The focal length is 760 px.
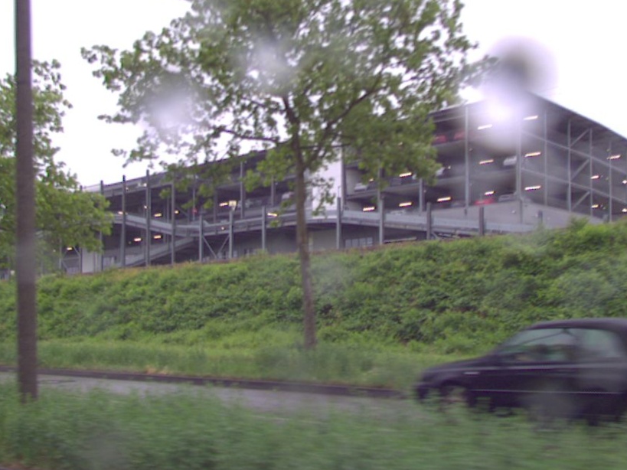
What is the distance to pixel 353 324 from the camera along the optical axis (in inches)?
1354

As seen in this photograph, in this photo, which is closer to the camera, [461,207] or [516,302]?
[516,302]

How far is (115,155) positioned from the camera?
19.0m

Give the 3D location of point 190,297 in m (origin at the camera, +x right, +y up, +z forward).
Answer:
(-7.40, -3.66, 45.55)

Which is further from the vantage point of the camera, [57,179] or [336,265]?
[336,265]

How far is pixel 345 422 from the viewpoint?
14.8m

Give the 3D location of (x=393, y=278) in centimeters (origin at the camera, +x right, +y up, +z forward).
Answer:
(392, -213, 3767)

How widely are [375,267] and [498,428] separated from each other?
26848 millimetres

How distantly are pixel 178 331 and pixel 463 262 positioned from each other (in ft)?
50.2

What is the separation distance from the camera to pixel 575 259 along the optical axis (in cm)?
3147

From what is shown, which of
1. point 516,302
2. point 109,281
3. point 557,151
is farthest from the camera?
point 557,151

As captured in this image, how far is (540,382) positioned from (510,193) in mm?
63477

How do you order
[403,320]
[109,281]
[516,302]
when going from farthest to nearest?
1. [109,281]
2. [403,320]
3. [516,302]

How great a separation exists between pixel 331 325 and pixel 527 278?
32.5 feet

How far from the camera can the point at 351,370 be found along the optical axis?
14.4 meters

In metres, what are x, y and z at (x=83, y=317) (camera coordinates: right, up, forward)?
(-15.92, -5.58, 52.26)

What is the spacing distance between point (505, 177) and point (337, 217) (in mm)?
16316

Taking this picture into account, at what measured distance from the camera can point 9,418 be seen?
7.86m

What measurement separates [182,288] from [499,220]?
110 ft

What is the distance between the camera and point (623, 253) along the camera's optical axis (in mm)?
31020

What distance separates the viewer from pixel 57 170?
29.0 metres

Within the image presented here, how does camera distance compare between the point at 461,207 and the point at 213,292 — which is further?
the point at 461,207

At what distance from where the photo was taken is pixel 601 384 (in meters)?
8.88
